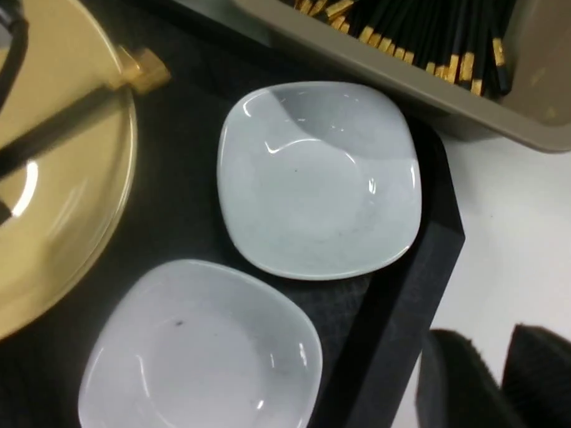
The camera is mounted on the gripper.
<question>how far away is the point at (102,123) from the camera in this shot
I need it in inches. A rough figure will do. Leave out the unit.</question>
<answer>12</answer>
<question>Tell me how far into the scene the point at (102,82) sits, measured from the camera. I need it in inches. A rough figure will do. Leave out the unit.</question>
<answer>12</answer>
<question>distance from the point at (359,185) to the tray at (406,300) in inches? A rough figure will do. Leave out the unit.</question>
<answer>3</answer>
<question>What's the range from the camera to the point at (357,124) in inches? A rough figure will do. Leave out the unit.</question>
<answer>14</answer>
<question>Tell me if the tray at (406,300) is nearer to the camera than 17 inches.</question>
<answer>yes</answer>
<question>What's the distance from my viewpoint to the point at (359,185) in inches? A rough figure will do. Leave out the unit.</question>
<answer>15</answer>
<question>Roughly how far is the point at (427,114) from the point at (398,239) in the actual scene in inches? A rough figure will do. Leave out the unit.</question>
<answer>3</answer>
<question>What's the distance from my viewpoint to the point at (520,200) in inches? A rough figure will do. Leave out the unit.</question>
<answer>15</answer>
